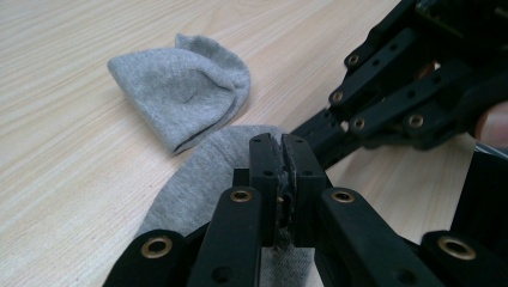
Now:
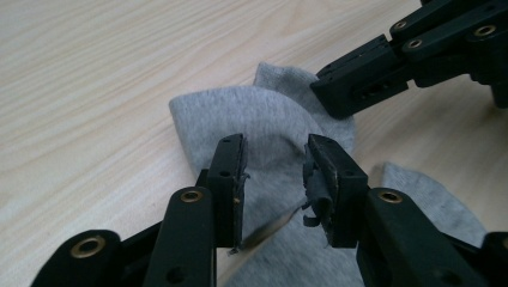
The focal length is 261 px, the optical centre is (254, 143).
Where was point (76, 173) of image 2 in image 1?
[18, 156]
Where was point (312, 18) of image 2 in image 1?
[226, 22]
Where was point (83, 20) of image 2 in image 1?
[14, 33]
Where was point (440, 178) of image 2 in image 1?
hidden
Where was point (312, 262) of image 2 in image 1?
hidden
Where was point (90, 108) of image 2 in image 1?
[28, 104]
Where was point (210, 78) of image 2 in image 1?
hidden
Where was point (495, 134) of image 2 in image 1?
hidden
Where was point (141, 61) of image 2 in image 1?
[76, 64]
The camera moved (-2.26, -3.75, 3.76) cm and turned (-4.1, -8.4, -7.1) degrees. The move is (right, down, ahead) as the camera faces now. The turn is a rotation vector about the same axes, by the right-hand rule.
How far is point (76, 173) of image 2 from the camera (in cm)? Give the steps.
Same point in image 1: (18, 156)
Lens distortion: small
Corrected for the turn = (18, 156) rotated by (4.1, 8.4, 7.1) degrees = (80, 113)
Shift in y = 113 − 173 = -60 px
Pixels from centre = 113 − 143 = -30 px
Depth = (focal length × move down − pixels from centre × move ahead) / shift = (261 × (-3.75) − (-30) × 3.76) / (-60) = (-978.75 − (-112.8)) / (-60) = -865.95 / (-60) = 14.4 cm
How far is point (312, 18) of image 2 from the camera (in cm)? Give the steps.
Same point in image 1: (226, 22)
Lens distortion: small
Corrected for the turn = (226, 22) rotated by (4.1, 8.4, 7.1) degrees = (281, -2)
Shift in x = 281 − 312 = -31 px
Pixels from centre = 281 − 254 = 27 px
Depth = (focal length × move right − pixels from centre × move ahead) / shift = (261 × (-2.26) − 27 × 3.76) / (-31) = (-589.86 − 101.52) / (-31) = -691.38 / (-31) = 22.3 cm
